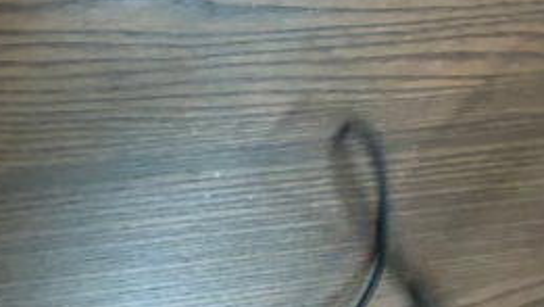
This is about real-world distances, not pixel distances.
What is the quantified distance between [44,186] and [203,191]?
6.8cm

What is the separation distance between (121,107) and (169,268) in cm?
7.9

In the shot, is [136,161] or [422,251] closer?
[136,161]

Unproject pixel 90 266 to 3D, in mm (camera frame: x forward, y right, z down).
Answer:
(300, -81, 50)

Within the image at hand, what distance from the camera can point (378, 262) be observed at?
33.9 cm

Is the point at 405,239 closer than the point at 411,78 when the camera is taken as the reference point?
No

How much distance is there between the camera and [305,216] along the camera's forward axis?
12.61 inches

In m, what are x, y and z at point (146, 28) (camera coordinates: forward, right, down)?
(0.274, -0.051, -0.051)

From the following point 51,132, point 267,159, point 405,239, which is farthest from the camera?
point 405,239

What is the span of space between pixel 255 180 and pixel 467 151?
0.106m

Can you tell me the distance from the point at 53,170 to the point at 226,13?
98 millimetres

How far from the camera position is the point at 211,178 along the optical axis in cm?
30.2

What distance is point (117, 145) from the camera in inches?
11.28

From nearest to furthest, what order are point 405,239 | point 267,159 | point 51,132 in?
1. point 51,132
2. point 267,159
3. point 405,239

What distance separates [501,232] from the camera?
0.353 metres

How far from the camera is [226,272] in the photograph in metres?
0.319

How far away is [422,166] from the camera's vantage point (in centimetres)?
32.8

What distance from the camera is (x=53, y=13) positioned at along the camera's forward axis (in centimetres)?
26.3

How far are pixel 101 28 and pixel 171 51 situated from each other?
0.098 feet

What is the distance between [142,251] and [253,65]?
0.097 metres

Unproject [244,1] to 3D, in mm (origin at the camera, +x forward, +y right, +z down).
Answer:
(281, -12, -63)

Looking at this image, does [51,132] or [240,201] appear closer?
[51,132]

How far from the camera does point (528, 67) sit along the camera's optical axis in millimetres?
326
